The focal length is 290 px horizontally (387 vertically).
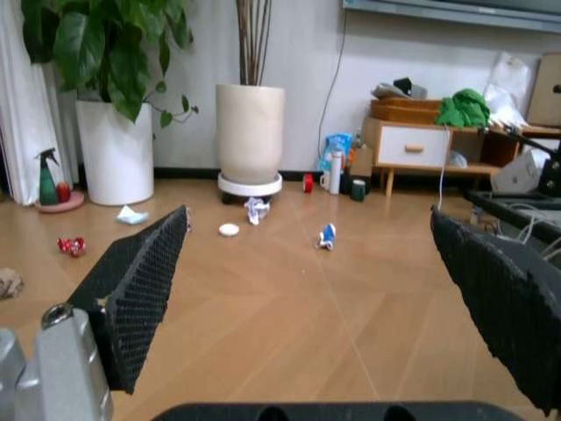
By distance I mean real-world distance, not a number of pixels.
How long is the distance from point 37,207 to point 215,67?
1.184 meters

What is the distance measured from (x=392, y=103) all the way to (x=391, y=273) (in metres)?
1.012

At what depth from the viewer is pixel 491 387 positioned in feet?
2.305

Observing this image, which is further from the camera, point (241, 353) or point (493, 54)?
point (493, 54)

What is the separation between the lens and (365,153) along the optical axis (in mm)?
1842

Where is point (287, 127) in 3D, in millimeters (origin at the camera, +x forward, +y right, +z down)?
(2039, 63, -463)

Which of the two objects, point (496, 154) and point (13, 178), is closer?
point (13, 178)

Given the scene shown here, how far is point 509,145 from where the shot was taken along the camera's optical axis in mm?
1927

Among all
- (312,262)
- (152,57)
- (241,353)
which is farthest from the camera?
(152,57)

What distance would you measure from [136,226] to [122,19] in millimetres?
716

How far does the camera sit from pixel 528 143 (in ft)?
4.834

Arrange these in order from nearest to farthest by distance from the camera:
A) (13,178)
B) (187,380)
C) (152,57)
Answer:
(187,380)
(13,178)
(152,57)

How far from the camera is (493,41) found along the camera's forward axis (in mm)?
2048

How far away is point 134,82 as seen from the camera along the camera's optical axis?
4.439 ft

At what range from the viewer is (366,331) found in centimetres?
83.4

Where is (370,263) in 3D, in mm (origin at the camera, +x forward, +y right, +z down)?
(1164, 380, 155)

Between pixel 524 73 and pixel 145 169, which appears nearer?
pixel 145 169

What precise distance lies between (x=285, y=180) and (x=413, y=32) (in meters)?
1.193

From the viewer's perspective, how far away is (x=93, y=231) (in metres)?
1.274

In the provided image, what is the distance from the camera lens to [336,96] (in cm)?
202.8

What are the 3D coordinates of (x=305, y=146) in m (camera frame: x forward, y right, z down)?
(2.084, 0.200, -0.371)

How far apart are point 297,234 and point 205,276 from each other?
49.8cm

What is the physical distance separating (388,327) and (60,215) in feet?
5.065
